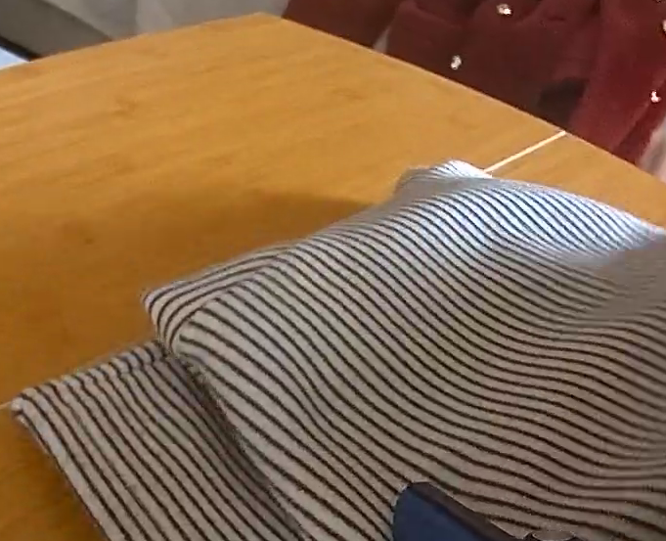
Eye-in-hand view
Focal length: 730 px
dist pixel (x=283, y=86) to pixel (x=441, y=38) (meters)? Approx. 0.494 meters
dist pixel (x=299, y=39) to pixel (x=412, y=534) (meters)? Approx. 0.447 meters
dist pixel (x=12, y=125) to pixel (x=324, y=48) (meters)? Approx. 0.240 meters
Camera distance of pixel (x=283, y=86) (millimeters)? Approx. 431 millimeters
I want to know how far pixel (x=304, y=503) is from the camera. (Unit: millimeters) Approx. 165 millimeters
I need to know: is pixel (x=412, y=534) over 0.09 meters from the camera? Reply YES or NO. YES
